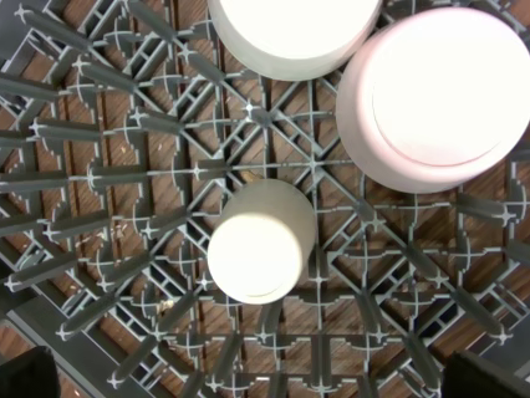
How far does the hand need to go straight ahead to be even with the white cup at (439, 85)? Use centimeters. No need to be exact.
~16 cm

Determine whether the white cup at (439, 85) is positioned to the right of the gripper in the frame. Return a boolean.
True

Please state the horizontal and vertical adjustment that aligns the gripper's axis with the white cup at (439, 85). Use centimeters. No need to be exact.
Right 11 cm, up 5 cm

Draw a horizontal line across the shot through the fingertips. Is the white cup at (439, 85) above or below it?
Above

